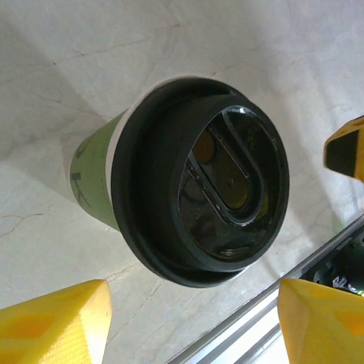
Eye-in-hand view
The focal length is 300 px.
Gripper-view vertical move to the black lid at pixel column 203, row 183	Up.
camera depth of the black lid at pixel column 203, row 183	5 inches.
